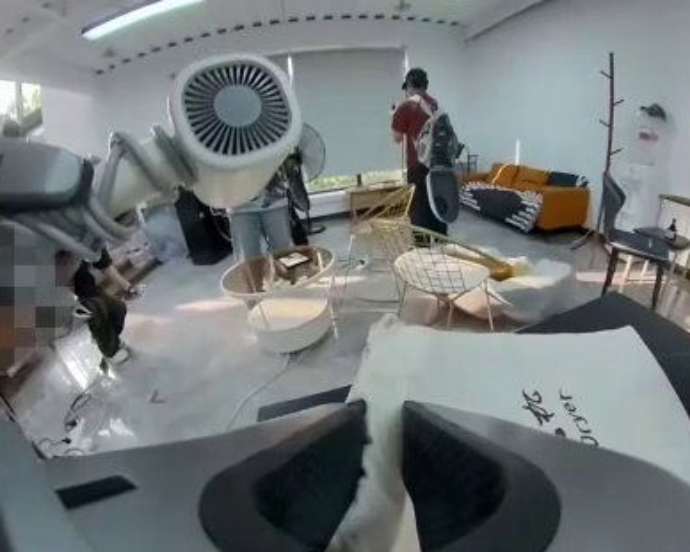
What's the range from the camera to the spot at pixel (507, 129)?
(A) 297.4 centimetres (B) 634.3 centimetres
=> A
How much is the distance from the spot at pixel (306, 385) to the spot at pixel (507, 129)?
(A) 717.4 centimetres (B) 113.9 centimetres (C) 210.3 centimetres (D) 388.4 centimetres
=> D
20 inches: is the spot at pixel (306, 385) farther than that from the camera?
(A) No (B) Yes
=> B
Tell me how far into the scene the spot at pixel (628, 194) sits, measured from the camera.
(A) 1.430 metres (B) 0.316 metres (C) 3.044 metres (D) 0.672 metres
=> A
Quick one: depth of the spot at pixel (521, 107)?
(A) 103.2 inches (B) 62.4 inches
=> A
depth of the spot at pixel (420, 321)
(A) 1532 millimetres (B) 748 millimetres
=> A
